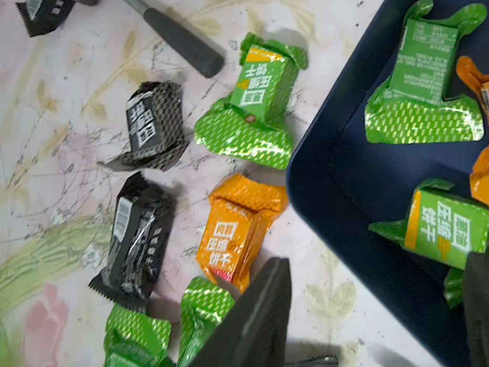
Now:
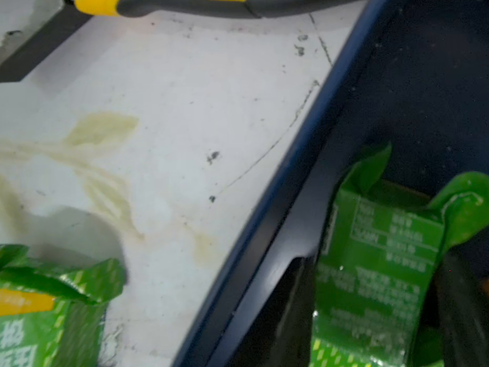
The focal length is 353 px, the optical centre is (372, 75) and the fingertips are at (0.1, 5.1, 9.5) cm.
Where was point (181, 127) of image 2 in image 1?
out of view
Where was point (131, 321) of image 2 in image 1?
[306, 88]
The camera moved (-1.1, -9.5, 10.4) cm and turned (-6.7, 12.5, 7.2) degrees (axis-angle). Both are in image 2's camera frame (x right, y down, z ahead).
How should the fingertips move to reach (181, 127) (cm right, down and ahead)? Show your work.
Match in image 1: out of view, so can't triangulate
Estimated depth ≈ 12.3 cm
Right of the camera = (x - centre x) * depth / focal length = (181 - 372) * 12.3 / 353 = -6.7 cm
Down from the camera = (y - centre y) * depth / focal length = (127 - 75) * 12.3 / 353 = 1.8 cm
Offset = (right, down, depth) - fingertips = (-6.7, 1.8, 12.3) - (0.1, 5.1, 9.5) = (-6.8, -3.3, 2.8) cm
Is that point where the fingertips would close? no
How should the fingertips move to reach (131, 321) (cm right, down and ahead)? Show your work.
Match in image 1: (306, 88)
Lens distortion: small
With the camera's turn undone = (306, 88) rotated by (6.7, -12.5, -7.2) degrees = (221, 60)
Parallax in y = 60 - 321 = -261 px
Pixels from centre = 60 - 75 = -15 px
Depth = (focal length * move down - pixels from centre * move ahead) / parallax = (353 * (-9.5) - (-15) * 10.4) / (-261) = (-3353.5 - (-156)) / (-261) = -3197.5 / (-261) = 12.3 cm
Right of the camera ≈ -8.5 cm
Down from the camera ≈ 8.1 cm
Offset = (right, down, depth) - fingertips = (-8.5, 8.1, 12.3) - (0.1, 5.1, 9.5) = (-8.6, 3.0, 2.8) cm
Is that point where the fingertips would close? no
